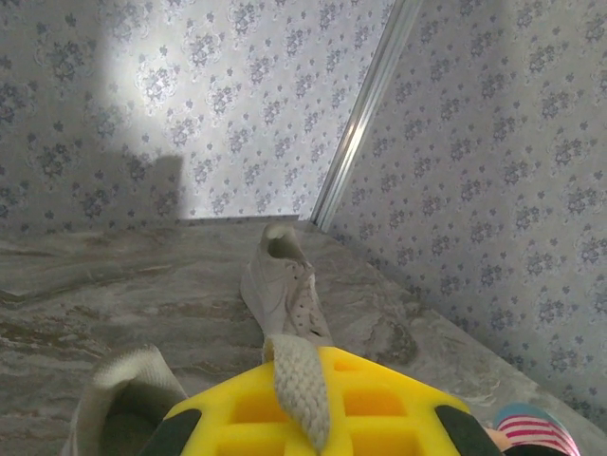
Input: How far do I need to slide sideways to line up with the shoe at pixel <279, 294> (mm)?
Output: left 39 millimeters
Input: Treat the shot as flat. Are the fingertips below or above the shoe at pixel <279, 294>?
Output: below
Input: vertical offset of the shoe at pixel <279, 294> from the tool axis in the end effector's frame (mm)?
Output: down 192 millimeters
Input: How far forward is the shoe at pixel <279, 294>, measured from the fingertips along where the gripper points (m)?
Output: 0.299 meters
